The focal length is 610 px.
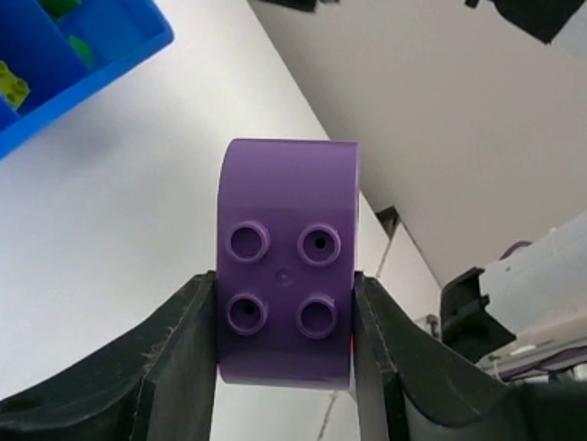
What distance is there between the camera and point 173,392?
9.4cm

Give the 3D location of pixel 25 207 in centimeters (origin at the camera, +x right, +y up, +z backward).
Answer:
(-17.5, 0.9, -39.9)

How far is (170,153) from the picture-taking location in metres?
0.55

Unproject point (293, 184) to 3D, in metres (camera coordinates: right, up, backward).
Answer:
(0.000, 0.008, -0.139)

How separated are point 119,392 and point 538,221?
0.91 meters

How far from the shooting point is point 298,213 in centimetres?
13.7

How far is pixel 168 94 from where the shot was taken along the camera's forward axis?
0.59 m

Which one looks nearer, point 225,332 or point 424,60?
point 225,332

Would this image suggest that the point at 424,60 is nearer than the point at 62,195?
No

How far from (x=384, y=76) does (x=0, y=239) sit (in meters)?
0.63

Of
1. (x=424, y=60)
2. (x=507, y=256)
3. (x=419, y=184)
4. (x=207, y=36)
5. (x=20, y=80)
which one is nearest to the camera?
(x=20, y=80)

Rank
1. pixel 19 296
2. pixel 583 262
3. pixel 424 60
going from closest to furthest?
pixel 19 296
pixel 583 262
pixel 424 60

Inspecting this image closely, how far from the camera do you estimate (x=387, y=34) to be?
853 millimetres

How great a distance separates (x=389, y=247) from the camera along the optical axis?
2.960 ft

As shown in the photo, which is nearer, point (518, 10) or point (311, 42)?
point (518, 10)

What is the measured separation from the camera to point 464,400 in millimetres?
72

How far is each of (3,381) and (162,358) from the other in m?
0.29

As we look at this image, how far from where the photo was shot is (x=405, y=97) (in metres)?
0.88

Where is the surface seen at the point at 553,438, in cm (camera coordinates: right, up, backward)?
(1.5, -1.3, -3.4)

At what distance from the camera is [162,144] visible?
21.56 inches

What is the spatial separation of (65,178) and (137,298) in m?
0.10

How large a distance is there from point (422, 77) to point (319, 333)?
2.570 ft
